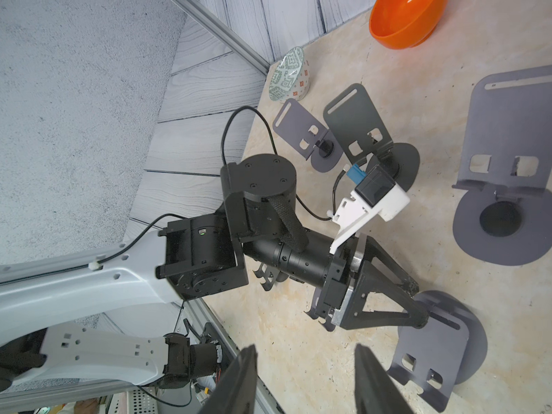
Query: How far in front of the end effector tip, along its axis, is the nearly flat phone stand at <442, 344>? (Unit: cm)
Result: 9.6 cm
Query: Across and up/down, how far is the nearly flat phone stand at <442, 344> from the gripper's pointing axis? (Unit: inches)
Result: 5.4 in right; 4.8 in down
